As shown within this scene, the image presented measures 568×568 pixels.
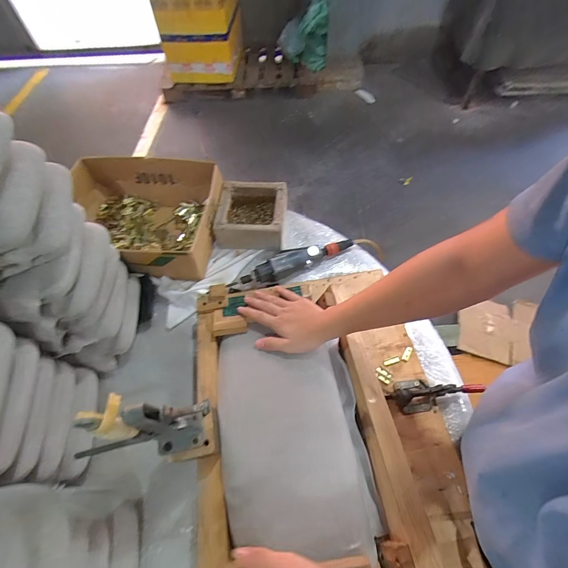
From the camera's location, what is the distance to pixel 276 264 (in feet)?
2.382

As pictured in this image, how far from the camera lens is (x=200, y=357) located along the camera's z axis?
0.602 metres

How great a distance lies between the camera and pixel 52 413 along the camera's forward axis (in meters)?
0.501

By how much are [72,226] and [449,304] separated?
587 mm

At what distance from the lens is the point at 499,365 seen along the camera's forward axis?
4.214ft

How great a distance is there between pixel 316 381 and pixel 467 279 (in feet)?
0.974

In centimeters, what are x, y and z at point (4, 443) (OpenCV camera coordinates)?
(-36.6, 20.9, 41.2)

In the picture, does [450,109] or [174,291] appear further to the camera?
[450,109]

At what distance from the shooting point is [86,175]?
0.891 m

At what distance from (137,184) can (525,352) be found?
155.0 centimetres

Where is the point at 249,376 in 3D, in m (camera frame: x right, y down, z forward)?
(-0.060, 0.160, 0.542)

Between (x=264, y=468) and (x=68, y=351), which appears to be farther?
(x=68, y=351)

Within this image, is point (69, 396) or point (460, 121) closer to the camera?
point (69, 396)

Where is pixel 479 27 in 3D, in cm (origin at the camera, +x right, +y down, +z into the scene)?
(104.4, -136.8, 168.3)

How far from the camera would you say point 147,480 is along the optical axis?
1.795 ft

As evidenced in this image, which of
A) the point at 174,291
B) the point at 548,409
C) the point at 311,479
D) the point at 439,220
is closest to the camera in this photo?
the point at 548,409

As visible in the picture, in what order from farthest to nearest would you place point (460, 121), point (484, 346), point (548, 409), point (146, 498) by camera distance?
point (460, 121) → point (484, 346) → point (146, 498) → point (548, 409)

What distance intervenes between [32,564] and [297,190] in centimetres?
191.6

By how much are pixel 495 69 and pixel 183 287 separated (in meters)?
2.522

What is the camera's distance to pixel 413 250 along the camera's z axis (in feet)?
5.971

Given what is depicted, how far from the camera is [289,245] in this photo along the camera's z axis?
80.2 centimetres

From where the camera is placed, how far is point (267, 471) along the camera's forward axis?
48.1cm

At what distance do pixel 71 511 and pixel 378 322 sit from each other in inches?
19.01
